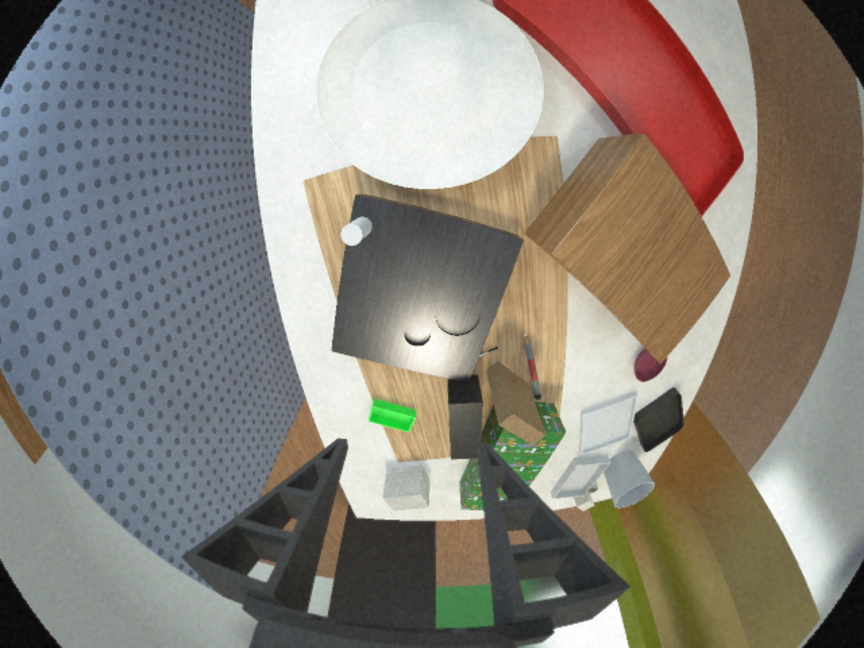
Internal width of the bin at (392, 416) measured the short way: 3.3 centimetres
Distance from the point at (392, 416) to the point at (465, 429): 13.1 centimetres
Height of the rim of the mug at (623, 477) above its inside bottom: 9.5 centimetres
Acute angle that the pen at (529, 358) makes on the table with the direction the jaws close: 70 deg
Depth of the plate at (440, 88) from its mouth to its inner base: 2.0 centimetres
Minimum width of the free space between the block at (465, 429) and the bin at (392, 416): 5.1 centimetres
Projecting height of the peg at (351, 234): 4.9 centimetres
